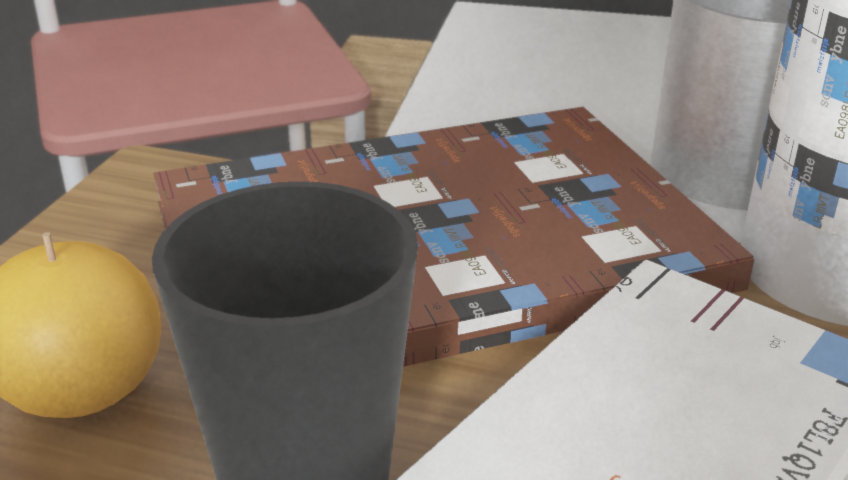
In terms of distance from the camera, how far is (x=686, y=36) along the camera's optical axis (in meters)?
0.468

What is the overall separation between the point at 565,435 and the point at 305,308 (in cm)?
8.9

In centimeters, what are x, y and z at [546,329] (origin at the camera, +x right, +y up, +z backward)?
(4.9, -3.6, -40.2)

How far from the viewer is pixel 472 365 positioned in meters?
0.387

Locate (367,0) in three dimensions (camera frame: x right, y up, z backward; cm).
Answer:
(-17.2, 72.7, -305.7)

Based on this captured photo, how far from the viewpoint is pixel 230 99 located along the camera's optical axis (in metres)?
1.361

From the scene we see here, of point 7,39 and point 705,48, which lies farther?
point 7,39

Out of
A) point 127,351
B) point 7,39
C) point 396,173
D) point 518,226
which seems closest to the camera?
point 127,351

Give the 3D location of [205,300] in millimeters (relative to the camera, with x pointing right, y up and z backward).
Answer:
(-64, -18, -294)

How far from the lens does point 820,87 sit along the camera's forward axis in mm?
374

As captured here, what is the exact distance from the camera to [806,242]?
0.402m

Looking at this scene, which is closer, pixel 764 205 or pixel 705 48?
pixel 764 205

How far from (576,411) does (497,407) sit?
0.024 metres

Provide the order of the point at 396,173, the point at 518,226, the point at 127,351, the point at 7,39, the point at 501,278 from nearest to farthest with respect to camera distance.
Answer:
1. the point at 127,351
2. the point at 501,278
3. the point at 518,226
4. the point at 396,173
5. the point at 7,39

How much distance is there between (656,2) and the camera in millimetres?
742

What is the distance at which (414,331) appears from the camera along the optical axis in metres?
0.379

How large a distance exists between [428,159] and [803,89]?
0.181 m

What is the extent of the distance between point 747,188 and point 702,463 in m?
0.226

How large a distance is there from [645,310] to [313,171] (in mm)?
194

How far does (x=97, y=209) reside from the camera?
484 mm

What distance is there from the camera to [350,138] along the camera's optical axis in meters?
1.411

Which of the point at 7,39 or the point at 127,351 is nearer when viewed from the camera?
the point at 127,351

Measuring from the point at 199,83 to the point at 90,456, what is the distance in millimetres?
1117
